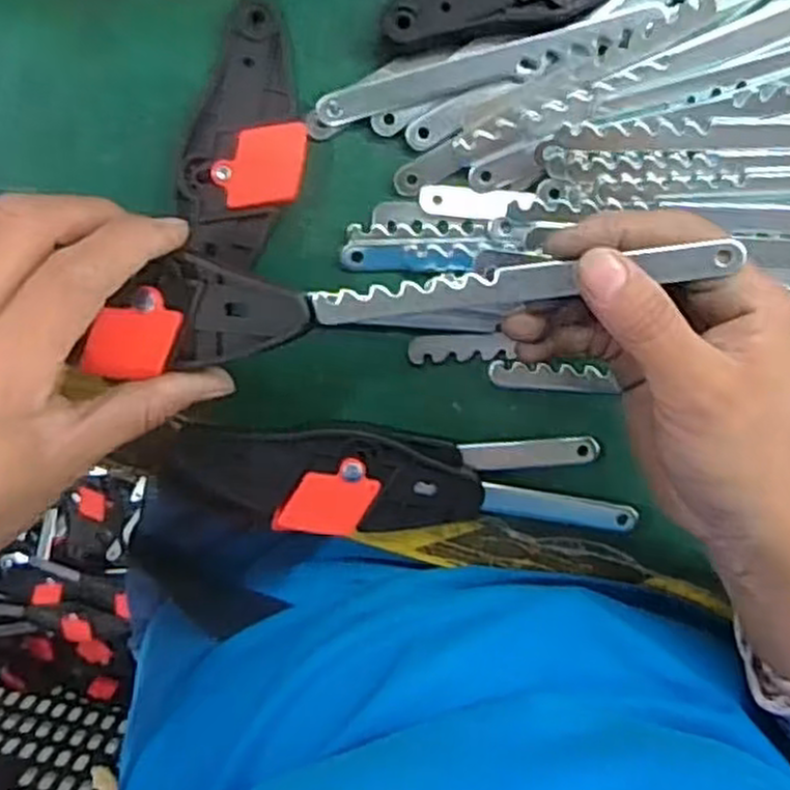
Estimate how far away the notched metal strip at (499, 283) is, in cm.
27.7
